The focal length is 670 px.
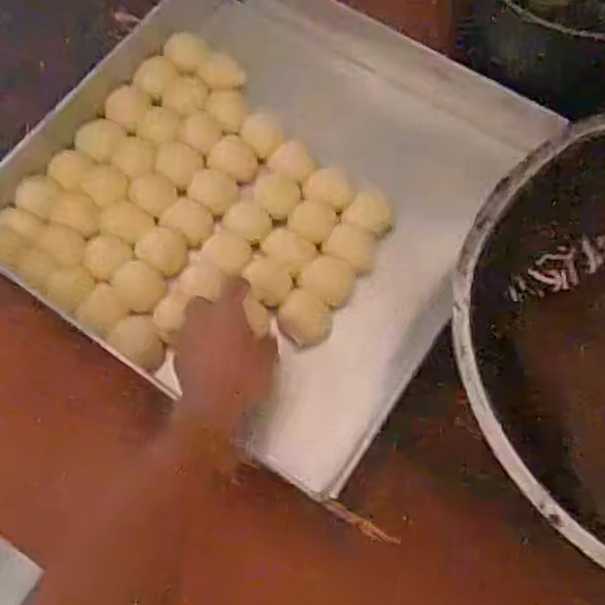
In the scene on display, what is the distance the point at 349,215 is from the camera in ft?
2.07

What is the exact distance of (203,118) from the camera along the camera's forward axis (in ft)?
2.23

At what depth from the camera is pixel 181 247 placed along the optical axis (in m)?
0.63

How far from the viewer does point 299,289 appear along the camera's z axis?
0.61 metres

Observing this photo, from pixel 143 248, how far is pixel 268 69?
0.802 ft

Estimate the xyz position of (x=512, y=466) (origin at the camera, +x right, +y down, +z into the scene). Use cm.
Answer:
(13.7, 10.7, 44.8)

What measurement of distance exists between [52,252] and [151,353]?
14.1cm

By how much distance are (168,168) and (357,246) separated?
0.653ft

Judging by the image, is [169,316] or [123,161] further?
[123,161]

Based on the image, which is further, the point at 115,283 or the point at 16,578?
the point at 115,283

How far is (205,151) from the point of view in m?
0.66

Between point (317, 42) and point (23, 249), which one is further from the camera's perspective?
point (317, 42)

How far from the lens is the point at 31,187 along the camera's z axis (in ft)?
2.03

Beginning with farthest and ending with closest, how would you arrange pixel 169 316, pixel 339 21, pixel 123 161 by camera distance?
pixel 339 21
pixel 123 161
pixel 169 316

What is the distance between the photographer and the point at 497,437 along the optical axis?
454mm

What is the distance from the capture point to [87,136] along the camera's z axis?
2.142 feet

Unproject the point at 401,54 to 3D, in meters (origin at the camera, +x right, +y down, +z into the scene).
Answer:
(0.107, -0.267, 0.725)

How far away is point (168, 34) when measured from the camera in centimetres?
69.9

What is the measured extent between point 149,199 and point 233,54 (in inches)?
7.51

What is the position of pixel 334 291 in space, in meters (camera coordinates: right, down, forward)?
(0.029, -0.010, 0.622)

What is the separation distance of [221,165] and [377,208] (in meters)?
0.16

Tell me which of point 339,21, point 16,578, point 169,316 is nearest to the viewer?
point 16,578

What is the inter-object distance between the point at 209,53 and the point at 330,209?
0.22m
